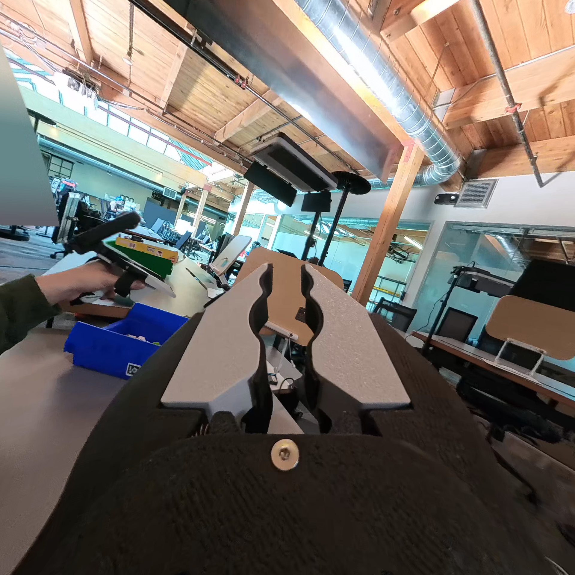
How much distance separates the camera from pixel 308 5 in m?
1.546

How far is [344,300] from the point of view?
103 millimetres

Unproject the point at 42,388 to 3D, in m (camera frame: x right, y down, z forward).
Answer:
(-0.438, 0.181, 0.431)

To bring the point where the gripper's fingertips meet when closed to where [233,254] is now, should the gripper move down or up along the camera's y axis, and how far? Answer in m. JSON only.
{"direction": "up", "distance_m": 0.139}

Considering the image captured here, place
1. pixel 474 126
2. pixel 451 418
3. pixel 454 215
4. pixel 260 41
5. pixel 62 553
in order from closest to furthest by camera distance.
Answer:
1. pixel 62 553
2. pixel 451 418
3. pixel 260 41
4. pixel 474 126
5. pixel 454 215

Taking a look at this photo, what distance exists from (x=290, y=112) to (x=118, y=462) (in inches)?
194.15

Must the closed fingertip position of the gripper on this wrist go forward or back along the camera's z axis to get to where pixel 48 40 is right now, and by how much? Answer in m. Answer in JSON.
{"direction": "forward", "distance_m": 3.590}

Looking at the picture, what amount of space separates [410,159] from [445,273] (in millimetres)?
1813

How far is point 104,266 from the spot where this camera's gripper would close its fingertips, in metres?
0.452

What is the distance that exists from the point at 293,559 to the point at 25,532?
411mm

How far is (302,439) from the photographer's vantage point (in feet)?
0.173

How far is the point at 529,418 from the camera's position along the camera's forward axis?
170.5 centimetres

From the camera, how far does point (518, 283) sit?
3.827 feet

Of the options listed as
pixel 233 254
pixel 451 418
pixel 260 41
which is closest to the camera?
pixel 451 418

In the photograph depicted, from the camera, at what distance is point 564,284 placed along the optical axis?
3.489 feet

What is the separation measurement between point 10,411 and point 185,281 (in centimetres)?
96.4

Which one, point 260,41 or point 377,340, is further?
point 260,41

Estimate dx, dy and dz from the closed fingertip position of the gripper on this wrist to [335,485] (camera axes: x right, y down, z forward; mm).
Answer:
(9, 51, -107)

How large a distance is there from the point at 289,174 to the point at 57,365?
0.843 metres

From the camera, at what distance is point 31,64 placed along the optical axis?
4.361 meters

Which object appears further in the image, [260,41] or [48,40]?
[48,40]

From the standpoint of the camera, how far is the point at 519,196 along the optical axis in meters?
3.079

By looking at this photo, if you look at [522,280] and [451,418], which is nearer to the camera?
[451,418]

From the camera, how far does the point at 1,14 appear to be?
3438 mm

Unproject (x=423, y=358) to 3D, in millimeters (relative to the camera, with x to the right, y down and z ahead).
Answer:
(43, 23, 76)

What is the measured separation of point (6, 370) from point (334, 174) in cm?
226.0

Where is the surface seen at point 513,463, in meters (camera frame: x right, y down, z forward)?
(2.011, 1.563, 2.147)
